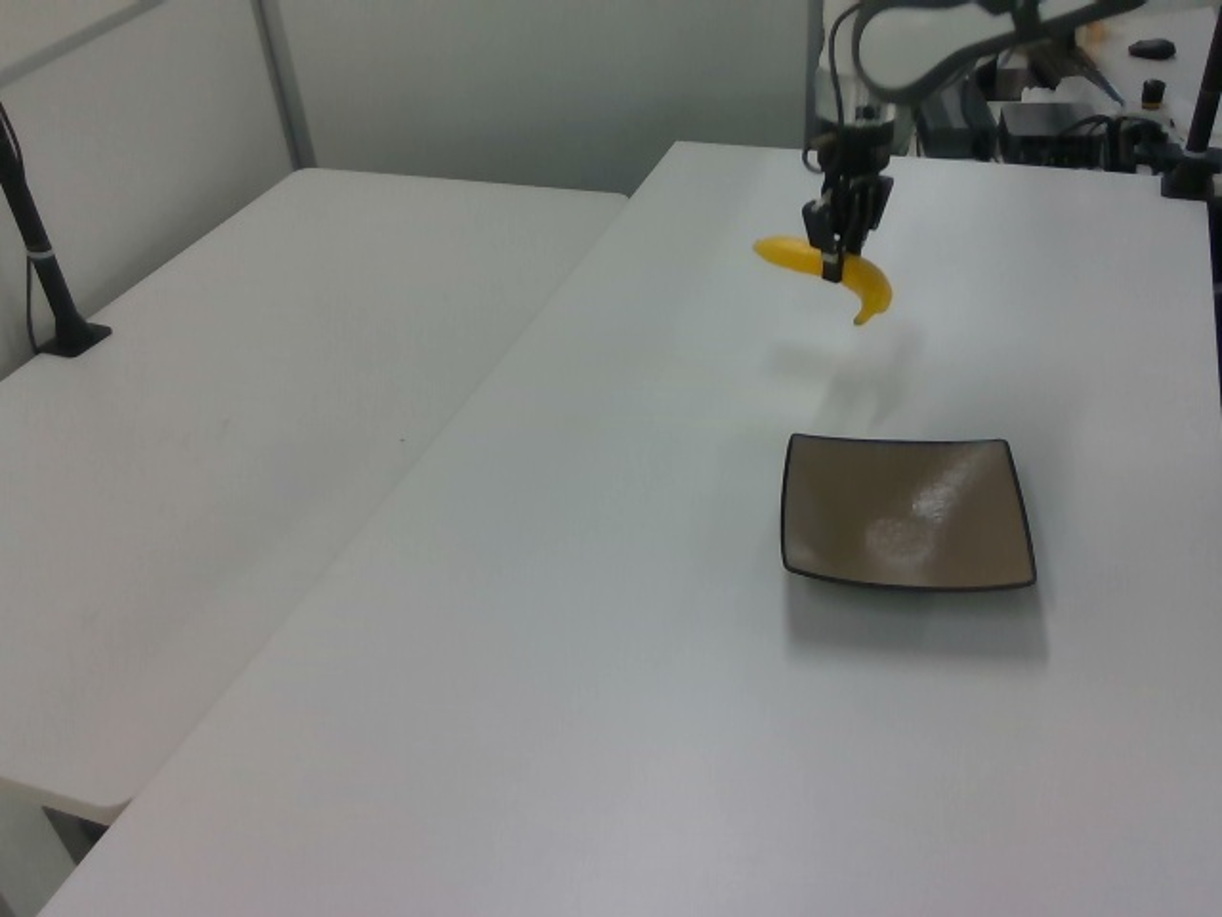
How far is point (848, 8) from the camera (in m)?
1.104
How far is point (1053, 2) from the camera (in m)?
0.932
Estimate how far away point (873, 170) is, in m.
1.195
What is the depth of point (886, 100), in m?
1.051
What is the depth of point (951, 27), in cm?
97.8
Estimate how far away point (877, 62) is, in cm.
101.8
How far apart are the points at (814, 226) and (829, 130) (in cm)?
9.8
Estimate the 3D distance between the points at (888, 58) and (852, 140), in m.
0.168
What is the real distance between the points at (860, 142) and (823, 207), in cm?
7.4
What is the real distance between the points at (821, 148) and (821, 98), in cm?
5.3
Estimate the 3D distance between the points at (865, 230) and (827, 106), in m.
0.161
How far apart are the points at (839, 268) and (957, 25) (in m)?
0.336
